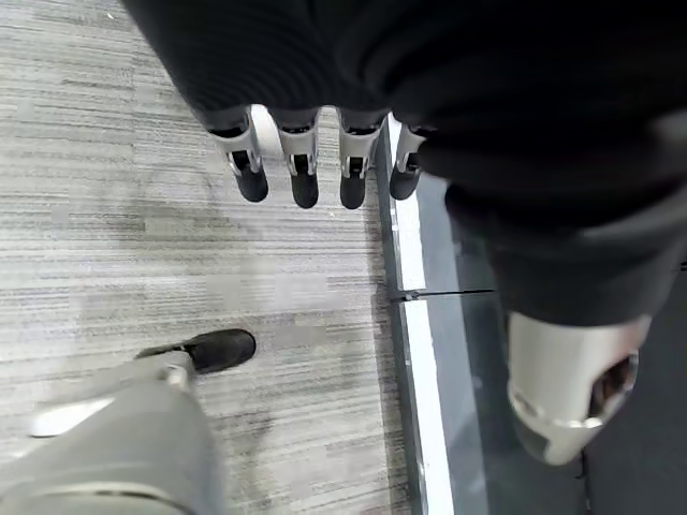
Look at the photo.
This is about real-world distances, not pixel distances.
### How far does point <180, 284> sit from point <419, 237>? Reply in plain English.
It comes to 419 mm.

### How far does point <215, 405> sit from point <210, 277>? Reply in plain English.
It comes to 220 mm.

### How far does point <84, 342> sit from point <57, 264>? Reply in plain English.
It comes to 131 mm.

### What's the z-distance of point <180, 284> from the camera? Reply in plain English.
About 583 mm from the camera.

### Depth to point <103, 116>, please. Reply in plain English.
About 581 mm.

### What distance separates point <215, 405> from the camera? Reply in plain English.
Somewhere near 573 mm.

